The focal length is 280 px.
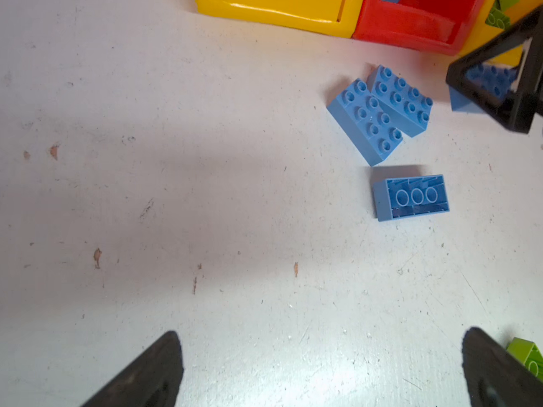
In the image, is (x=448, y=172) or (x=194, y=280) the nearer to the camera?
(x=194, y=280)

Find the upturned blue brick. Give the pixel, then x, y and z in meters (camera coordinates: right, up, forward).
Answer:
[412,197], at (0.120, 0.004, 0.222)

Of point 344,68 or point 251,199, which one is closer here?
point 251,199

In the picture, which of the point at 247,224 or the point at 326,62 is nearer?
the point at 247,224

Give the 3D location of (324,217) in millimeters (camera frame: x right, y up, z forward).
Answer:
(43, -10, 221)

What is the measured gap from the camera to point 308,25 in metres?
0.211

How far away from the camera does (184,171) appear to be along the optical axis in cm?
20.2

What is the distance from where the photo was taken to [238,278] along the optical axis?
0.657 feet

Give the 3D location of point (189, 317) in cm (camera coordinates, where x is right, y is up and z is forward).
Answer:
(-4.9, -6.7, 19.1)

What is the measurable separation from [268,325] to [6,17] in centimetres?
24.1

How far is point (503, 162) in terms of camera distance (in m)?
0.281

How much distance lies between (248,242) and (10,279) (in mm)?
125

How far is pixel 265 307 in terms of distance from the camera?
0.661ft

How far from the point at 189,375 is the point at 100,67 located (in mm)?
192

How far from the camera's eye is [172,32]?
213mm

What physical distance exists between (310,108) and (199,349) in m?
0.183

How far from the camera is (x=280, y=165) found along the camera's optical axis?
0.717 feet

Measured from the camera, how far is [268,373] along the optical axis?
0.645ft
